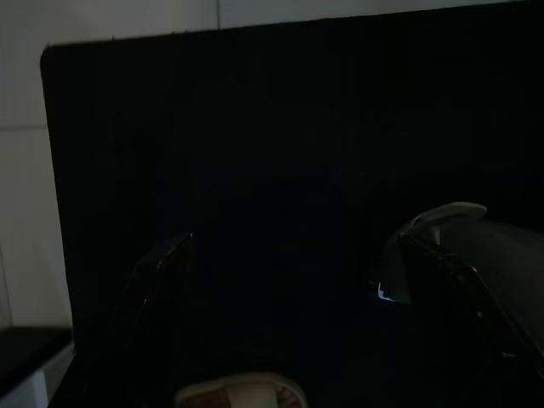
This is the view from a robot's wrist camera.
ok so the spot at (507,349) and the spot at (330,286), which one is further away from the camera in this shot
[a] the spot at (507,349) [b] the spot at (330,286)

b

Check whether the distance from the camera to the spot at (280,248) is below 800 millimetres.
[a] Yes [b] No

a

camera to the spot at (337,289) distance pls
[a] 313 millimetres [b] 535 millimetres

b

